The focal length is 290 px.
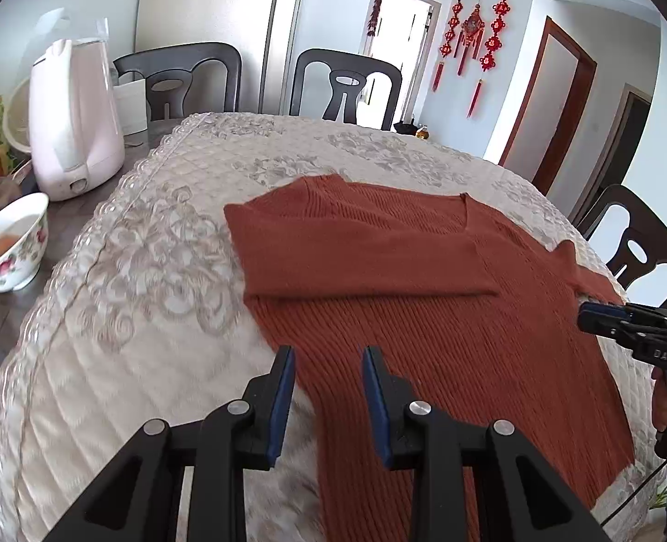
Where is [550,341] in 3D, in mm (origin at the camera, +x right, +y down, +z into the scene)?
(195, 61, 196)

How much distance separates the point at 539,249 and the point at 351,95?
892 millimetres

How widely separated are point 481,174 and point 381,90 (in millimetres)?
4139

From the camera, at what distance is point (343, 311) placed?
17.8cm

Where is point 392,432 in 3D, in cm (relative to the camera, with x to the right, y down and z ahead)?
(1.6, 4.4, 6.7)

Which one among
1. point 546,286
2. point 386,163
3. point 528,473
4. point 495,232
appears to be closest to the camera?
point 528,473

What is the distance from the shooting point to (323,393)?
0.427 feet

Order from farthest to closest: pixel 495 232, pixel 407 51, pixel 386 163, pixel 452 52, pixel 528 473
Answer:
pixel 407 51
pixel 452 52
pixel 386 163
pixel 495 232
pixel 528 473

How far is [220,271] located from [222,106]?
0.67m

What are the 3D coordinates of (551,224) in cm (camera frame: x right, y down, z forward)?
(42.4, -9.4, 43.0)

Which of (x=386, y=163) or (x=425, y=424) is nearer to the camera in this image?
(x=425, y=424)

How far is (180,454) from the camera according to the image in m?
0.06

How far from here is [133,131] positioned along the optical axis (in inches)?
16.08

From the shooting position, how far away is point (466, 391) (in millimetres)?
151

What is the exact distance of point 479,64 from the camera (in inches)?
74.22

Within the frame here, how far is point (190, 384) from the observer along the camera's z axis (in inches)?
5.25

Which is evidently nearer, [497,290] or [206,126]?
[497,290]

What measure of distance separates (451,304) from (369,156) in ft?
1.01

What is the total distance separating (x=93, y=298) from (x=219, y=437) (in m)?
0.17

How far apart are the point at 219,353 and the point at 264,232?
98 mm

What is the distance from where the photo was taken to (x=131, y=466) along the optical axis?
46mm

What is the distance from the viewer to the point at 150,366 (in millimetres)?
133

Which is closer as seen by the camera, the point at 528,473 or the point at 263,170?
the point at 528,473
